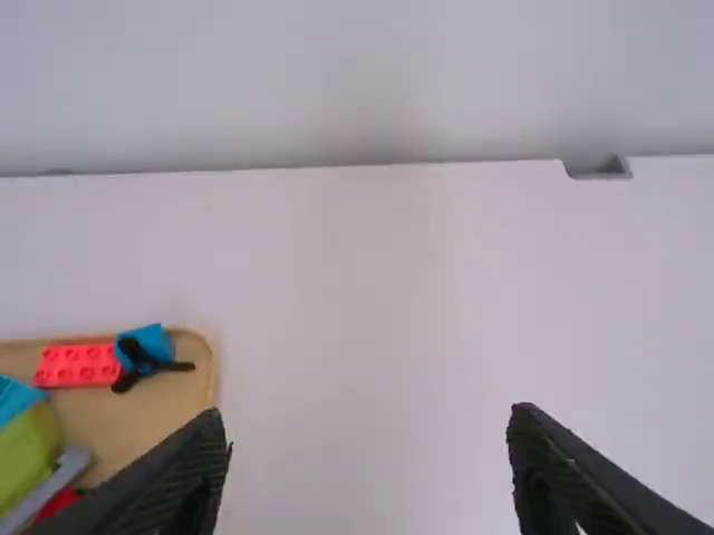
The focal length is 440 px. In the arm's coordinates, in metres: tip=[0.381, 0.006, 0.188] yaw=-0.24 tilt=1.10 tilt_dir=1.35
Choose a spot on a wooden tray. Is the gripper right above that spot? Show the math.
Wooden tray: at (167, 412)
Where the gripper would land: below the image
Error right in the image ≈ -0.150 m
Error up in the image ≈ 0.077 m
Image right, in the arm's axes = (cos(yaw), sin(yaw)) = (cos(-0.24), sin(-0.24)) = (0.971, -0.238)
Image up, in the arm's axes = (-sin(yaw), cos(yaw)) = (0.238, 0.971)
Move = error right * image right + error up * image up = -0.150 * (0.971, -0.238) + 0.077 * (0.238, 0.971) = (-0.127, 0.110) m
Goal = tip + move = (0.381, 0.006) + (-0.127, 0.110) = (0.254, 0.116) m
Length of the move = sqrt((-0.127)^2 + 0.110^2) = 0.168 m
Lined up (within 0.02 m)? 0.168 >= 0.02, so no
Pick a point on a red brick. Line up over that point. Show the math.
Red brick: at (73, 366)
Where the gripper would land: below the image
Error right in the image ≈ -0.226 m
Error up in the image ≈ 0.108 m
Image right, in the arm's axes = (cos(yaw), sin(yaw)) = (cos(-0.24), sin(-0.24)) = (0.971, -0.238)
Image up, in the arm's axes = (-sin(yaw), cos(yaw)) = (0.238, 0.971)
Move = error right * image right + error up * image up = -0.226 * (0.971, -0.238) + 0.108 * (0.238, 0.971) = (-0.194, 0.159) m
Goal = tip + move = (0.381, 0.006) + (-0.194, 0.159) = (0.187, 0.165) m
Length of the move = sqrt((-0.194)^2 + 0.159^2) = 0.251 m
Lined up to begin with (within 0.02 m)? 0.251 >= 0.02, so no
